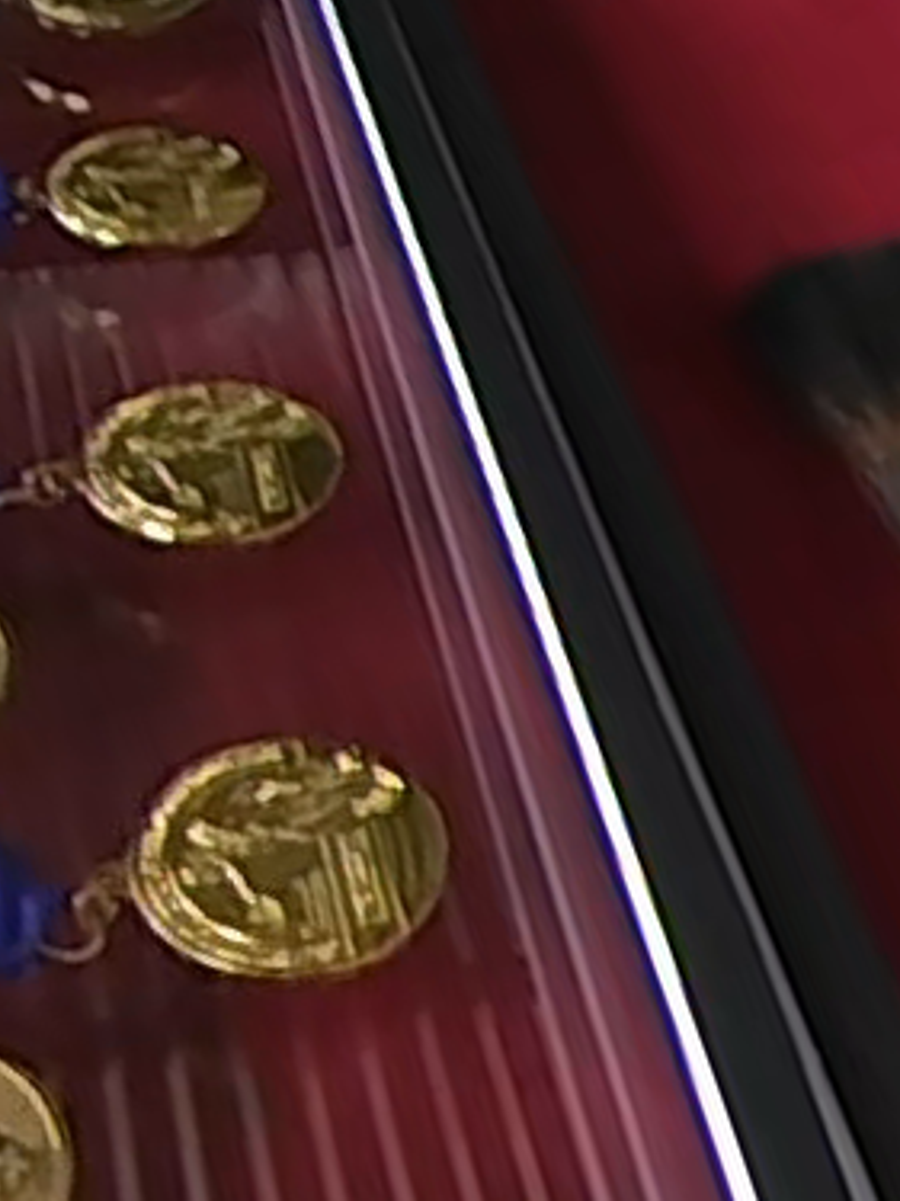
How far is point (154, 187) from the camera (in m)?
0.484
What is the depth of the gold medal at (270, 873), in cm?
34.2
